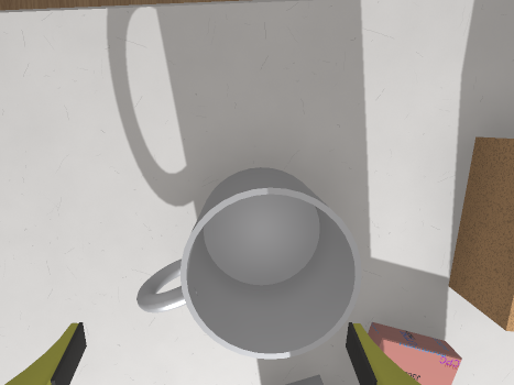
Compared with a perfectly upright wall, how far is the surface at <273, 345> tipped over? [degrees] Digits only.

0

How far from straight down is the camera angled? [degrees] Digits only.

9

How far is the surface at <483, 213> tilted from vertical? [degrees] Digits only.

0

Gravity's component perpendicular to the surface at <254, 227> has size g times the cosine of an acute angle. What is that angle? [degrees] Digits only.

0

